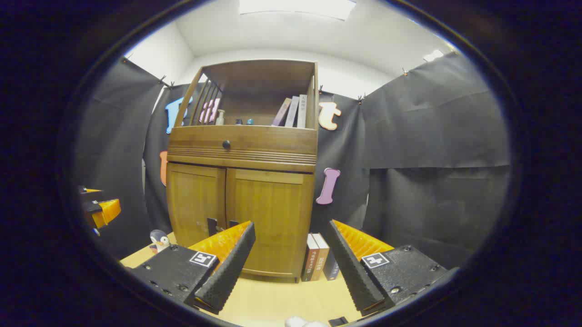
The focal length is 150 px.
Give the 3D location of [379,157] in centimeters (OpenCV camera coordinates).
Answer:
(61.4, -7.2, 87.9)

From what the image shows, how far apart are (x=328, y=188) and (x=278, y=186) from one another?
2.158 ft

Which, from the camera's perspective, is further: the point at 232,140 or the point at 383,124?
the point at 383,124

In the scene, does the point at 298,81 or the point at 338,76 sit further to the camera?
the point at 338,76

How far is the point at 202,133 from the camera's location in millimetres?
410

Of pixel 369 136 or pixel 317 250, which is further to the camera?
pixel 369 136

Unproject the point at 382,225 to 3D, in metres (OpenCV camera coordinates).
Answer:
(0.601, 0.440, 0.750)

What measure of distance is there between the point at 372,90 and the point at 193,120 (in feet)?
5.151

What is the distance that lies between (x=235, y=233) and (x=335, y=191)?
98.7 cm

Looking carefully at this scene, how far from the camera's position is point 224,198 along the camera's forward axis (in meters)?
0.424

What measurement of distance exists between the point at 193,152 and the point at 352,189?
1056mm

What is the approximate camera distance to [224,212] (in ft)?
1.383

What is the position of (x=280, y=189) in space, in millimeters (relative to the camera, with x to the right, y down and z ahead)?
(-36, 76, 428)

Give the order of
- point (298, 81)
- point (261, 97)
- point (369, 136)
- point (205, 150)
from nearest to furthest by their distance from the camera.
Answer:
point (205, 150)
point (298, 81)
point (261, 97)
point (369, 136)

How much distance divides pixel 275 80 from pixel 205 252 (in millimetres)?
836

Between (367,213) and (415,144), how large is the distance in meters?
0.701

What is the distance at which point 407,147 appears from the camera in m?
0.627

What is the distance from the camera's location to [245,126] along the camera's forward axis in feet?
1.393

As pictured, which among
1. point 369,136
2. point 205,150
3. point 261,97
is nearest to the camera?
point 205,150

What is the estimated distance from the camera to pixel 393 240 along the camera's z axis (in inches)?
23.67

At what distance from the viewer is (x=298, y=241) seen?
0.429 meters

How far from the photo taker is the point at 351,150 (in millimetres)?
1063

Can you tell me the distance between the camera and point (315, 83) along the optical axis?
47.8 centimetres
